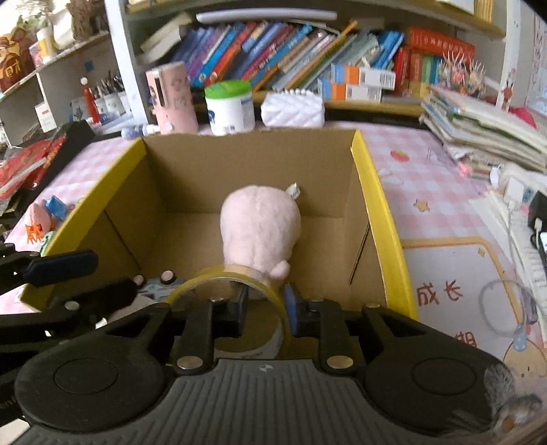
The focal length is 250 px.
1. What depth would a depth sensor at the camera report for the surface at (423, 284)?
Approximately 23.1 centimetres.
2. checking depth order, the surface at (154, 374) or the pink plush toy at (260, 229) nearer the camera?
The surface at (154, 374) is closer.
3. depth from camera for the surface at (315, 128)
I'd estimate 23.0 centimetres.
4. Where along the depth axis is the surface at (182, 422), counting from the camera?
Somewhere near 3.6 centimetres.
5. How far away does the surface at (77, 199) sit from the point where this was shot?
I'd say 39.7 centimetres.
